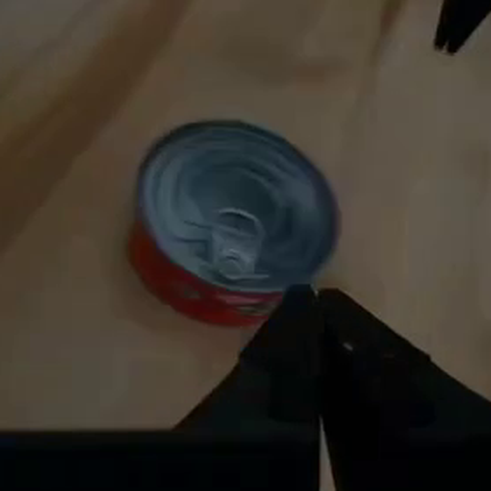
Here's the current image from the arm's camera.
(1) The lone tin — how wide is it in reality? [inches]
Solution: 3.2 inches
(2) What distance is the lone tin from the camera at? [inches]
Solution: 9.0 inches
